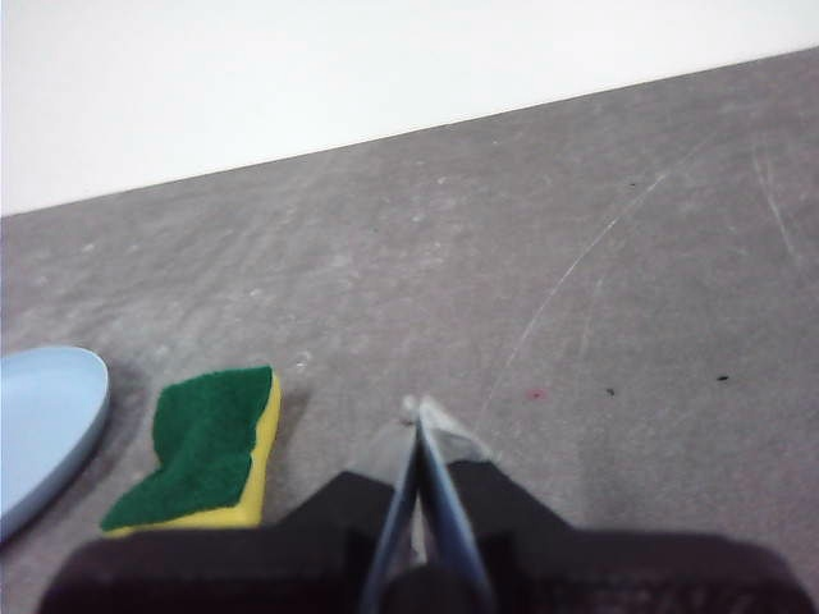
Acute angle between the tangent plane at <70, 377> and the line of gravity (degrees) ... 49°
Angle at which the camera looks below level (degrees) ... 32°
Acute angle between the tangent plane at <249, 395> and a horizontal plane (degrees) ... 23°
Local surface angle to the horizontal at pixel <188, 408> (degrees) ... 12°
